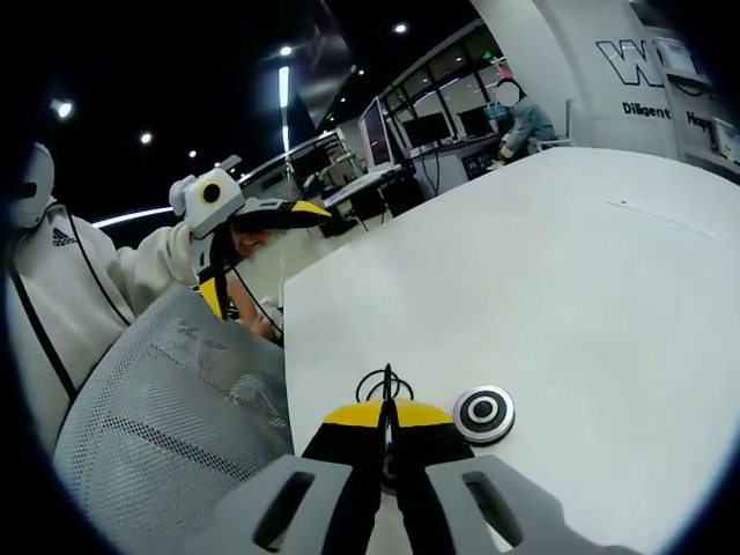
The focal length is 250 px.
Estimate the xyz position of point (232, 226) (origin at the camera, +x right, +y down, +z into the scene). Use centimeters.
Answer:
(-18.5, -7.3, 26.1)

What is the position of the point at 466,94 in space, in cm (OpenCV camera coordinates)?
(128.1, -283.5, 267.6)

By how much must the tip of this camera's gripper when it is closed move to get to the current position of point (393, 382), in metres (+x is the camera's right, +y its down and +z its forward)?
(0.008, 0.026, 0.080)

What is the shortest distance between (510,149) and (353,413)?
6.663 ft

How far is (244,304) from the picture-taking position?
0.739 meters

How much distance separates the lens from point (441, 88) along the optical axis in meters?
2.925

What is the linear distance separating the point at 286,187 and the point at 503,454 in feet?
17.842

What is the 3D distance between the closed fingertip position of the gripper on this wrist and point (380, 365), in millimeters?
105

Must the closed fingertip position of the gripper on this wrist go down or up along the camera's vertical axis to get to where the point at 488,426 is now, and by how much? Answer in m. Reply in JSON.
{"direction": "down", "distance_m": 0.025}

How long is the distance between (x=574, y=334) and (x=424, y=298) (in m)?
0.175

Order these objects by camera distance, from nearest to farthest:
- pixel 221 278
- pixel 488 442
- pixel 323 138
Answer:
pixel 488 442
pixel 221 278
pixel 323 138

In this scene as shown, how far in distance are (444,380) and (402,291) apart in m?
0.156

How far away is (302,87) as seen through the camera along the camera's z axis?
747 mm

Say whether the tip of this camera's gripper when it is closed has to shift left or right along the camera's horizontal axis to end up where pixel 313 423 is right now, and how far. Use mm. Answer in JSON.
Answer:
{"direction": "left", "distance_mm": 66}

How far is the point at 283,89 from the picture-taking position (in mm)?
2277

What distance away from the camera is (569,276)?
0.674ft

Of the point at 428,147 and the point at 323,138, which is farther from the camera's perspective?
the point at 323,138

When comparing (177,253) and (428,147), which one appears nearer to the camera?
(177,253)

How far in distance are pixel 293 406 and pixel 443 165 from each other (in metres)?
2.149

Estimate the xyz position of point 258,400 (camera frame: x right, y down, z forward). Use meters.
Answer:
(-0.141, 0.134, 0.233)

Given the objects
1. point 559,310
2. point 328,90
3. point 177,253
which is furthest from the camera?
point 328,90

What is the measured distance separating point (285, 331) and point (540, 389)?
358 mm

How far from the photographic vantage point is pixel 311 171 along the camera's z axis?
132.50 inches

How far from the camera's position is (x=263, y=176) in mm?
4479

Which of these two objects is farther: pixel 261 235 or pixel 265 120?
pixel 265 120

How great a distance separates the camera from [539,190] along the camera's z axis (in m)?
0.423

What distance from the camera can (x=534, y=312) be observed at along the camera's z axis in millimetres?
196
